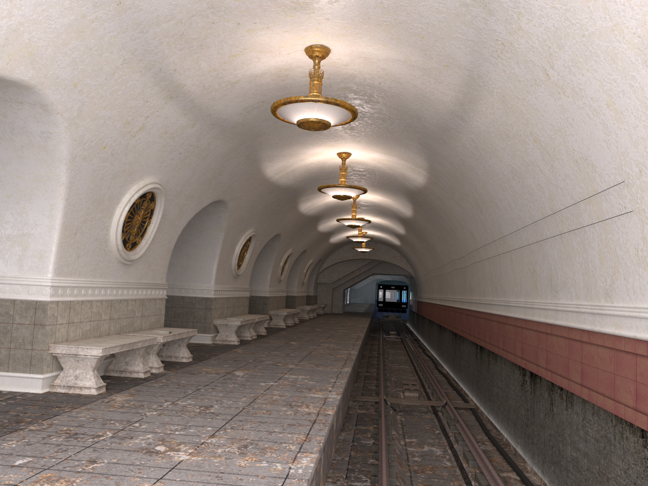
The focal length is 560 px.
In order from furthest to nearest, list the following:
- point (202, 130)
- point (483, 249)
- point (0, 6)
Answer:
point (483, 249), point (202, 130), point (0, 6)

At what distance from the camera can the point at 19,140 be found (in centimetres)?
565

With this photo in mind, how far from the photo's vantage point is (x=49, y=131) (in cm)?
552

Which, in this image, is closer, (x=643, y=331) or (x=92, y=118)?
(x=643, y=331)

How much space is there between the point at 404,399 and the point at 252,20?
8.44 metres

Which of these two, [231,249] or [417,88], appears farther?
[231,249]

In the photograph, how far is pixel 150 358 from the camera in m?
7.75

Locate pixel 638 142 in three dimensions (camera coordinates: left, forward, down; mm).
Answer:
(-2219, 3963, -713)

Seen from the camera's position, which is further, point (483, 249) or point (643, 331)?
point (483, 249)

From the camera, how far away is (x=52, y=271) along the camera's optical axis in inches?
241

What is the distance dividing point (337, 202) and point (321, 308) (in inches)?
545

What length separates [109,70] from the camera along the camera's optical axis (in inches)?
213

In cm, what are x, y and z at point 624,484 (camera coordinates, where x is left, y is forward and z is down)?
(-256, 479, 206)

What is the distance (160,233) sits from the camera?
8.74 meters

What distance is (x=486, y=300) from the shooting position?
1065 centimetres

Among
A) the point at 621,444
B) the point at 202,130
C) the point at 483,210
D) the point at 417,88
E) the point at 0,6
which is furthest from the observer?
the point at 483,210

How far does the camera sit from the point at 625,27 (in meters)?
3.46

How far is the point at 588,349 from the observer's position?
215 inches

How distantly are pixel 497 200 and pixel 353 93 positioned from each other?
102 inches

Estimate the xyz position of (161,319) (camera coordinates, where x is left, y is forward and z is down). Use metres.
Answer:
(2.66, 9.21, 1.25)

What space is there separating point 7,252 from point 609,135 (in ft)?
19.7

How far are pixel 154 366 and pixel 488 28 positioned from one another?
5895 mm

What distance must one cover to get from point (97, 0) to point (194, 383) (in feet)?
14.6
